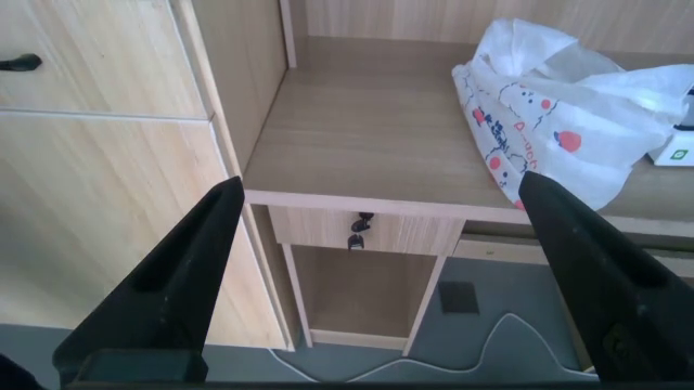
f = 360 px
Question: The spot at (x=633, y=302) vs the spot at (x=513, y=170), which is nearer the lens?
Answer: The spot at (x=633, y=302).

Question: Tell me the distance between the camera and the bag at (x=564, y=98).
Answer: 42.2 cm.

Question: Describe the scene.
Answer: A pair of black gripper fingers reaches toward a light wood desk with a small drawer and an open compartment below it. A white bag with red and blue prints sits on the right of the desktop, next to a partly visible white box. Pale wood cabinet panels stand on the left, and a white cable runs across the grey floor.

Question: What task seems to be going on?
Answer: Unclear; perhaps approaching the desk or its drawer

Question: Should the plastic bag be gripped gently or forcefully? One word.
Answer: Gently

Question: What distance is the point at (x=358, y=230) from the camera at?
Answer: 51.6 cm.

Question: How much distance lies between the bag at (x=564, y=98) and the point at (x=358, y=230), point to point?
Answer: 30.3 cm.

